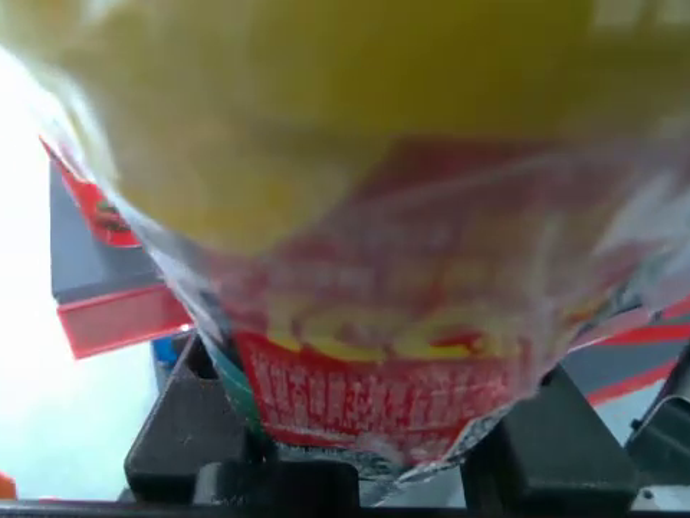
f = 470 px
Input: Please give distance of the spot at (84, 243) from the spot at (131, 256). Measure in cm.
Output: Around 3.2 cm, point to point.
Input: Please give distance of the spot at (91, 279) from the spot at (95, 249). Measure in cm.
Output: Around 2.4 cm, point to point.
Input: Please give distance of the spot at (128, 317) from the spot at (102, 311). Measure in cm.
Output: Around 1.6 cm, point to point.
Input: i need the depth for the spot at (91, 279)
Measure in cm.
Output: Roughly 28.6 cm from the viewpoint.
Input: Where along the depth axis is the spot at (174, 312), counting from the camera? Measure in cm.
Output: It's 30.9 cm away.
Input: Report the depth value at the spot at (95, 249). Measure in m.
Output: Around 0.300 m.
